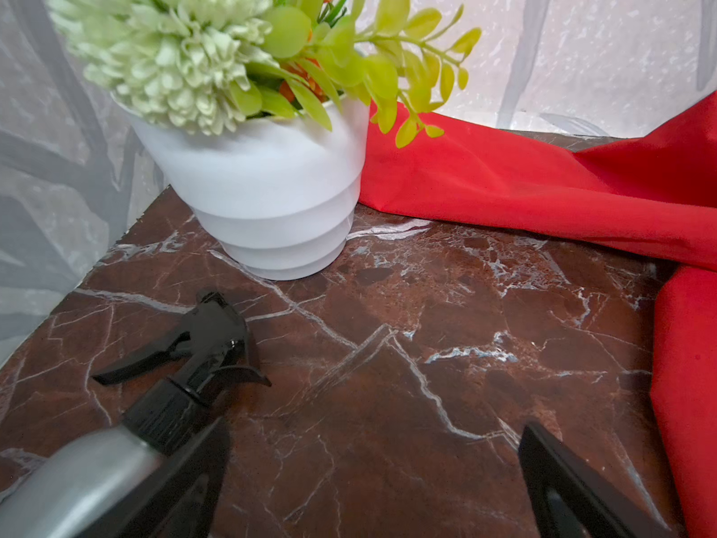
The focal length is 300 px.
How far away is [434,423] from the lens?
0.518ft

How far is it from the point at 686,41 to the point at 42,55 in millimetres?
604

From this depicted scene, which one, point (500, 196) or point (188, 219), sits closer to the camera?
point (500, 196)

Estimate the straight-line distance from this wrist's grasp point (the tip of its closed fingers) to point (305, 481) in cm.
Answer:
7.3

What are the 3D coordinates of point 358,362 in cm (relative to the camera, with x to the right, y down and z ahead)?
(0.1, 5.2, 18.1)

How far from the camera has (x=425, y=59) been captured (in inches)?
4.64

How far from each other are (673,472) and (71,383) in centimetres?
31.6

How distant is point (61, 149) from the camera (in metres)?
0.27

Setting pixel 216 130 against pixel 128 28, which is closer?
pixel 128 28

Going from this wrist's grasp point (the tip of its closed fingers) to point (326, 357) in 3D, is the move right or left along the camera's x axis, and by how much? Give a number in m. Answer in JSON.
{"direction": "left", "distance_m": 0.023}

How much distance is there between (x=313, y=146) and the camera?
13.6cm

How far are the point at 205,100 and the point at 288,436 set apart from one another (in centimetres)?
14.4

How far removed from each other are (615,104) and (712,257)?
0.27m

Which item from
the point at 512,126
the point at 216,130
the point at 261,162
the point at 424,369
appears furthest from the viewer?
the point at 512,126

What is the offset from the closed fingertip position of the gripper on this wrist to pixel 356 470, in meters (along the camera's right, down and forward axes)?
(-0.005, 0.040, 0.053)

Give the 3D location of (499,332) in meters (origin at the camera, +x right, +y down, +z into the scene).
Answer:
(0.091, 0.038, 0.189)

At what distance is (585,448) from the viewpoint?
0.486 ft

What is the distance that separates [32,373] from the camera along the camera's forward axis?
0.18 m

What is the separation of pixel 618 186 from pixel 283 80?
300 millimetres

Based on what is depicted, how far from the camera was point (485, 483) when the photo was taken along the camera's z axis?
141mm

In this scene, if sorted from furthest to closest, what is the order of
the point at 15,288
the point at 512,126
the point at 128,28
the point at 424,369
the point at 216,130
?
the point at 512,126, the point at 15,288, the point at 424,369, the point at 216,130, the point at 128,28

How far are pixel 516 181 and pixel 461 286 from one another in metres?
0.11

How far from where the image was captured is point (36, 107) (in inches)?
9.73

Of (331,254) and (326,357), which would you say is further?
(331,254)

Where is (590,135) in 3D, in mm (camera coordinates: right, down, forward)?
(299, -161, 373)

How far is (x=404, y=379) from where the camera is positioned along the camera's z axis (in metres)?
0.17

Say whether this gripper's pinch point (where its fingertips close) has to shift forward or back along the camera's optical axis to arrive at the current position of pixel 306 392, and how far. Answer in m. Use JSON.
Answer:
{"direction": "forward", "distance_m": 0.077}
